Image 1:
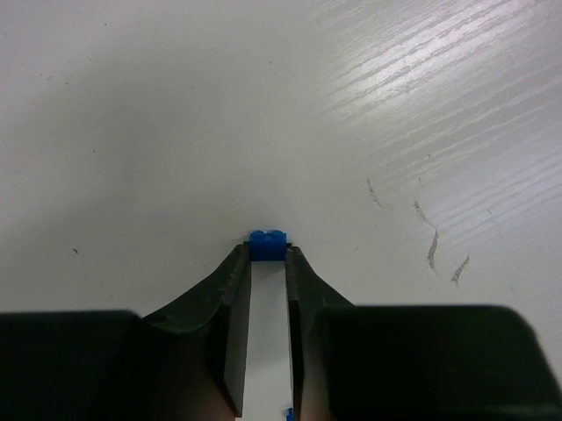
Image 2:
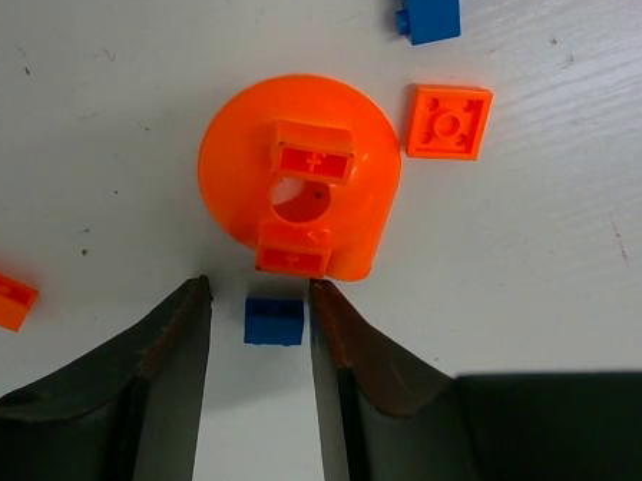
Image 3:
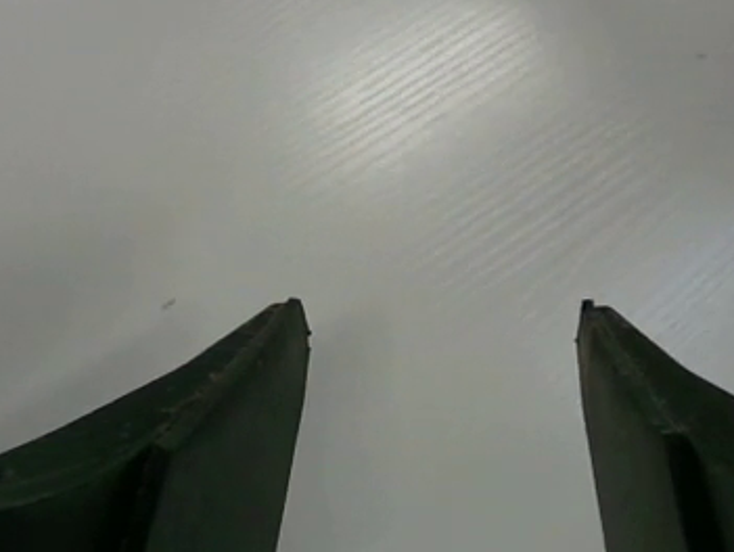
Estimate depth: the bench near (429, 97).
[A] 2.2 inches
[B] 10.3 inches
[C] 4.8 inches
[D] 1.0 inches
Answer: [B]
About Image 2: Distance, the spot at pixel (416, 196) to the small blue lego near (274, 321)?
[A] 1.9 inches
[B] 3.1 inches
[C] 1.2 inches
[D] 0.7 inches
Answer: [A]
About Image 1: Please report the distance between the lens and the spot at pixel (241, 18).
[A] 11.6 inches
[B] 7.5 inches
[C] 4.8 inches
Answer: [C]
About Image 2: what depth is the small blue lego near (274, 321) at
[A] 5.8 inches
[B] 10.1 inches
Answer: [A]
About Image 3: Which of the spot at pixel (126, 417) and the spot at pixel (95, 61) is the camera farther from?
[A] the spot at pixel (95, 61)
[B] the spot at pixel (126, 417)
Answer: [A]
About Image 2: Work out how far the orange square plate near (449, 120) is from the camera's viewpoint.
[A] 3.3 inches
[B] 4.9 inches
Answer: [B]
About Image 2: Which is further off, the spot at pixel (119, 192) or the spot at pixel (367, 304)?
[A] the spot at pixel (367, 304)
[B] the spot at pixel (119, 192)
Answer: [A]
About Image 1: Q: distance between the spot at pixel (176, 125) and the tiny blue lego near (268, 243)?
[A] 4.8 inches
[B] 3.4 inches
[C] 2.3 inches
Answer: [C]
